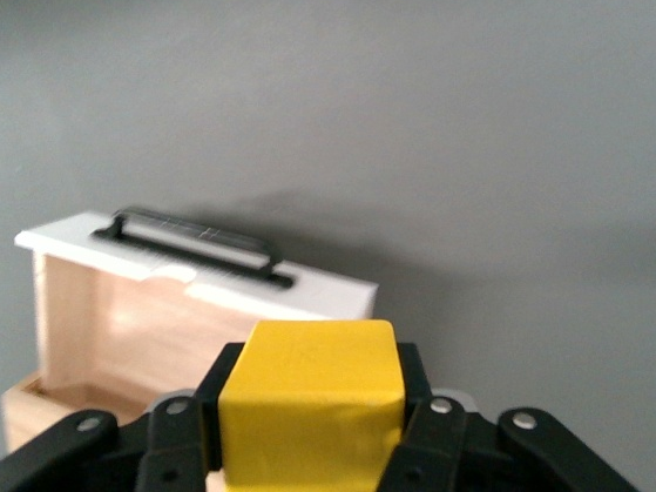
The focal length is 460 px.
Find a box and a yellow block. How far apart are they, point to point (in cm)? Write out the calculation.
Box: at (135, 321), depth ≈ 47.4 cm
Yellow block: at (310, 403), depth ≈ 11.7 cm
Difference across the image ≈ 21.8 cm
Depth difference = 47.4 - 11.7 = 35.7 cm
Distance = sqrt(difference across the image^2 + depth difference^2) = sqrt(21.8^2 + 35.7^2) = 41.8 cm
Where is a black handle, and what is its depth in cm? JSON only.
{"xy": [169, 224], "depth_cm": 43.6}
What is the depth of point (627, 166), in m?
0.418
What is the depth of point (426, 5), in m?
0.420
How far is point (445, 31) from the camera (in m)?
0.423
